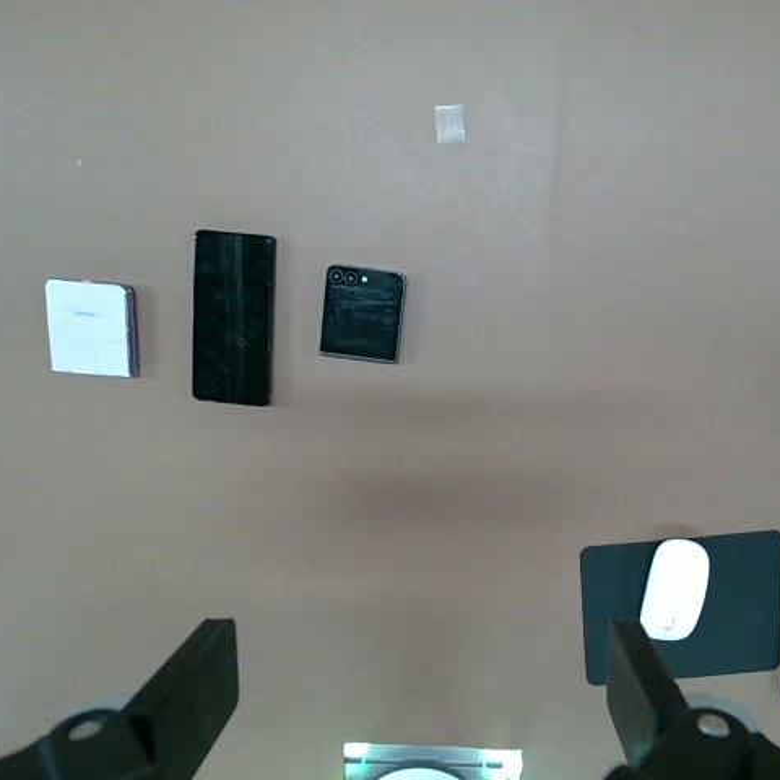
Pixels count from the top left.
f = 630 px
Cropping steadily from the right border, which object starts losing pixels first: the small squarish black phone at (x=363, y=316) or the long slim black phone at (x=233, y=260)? the small squarish black phone
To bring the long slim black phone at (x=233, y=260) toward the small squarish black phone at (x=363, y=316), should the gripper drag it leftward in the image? no
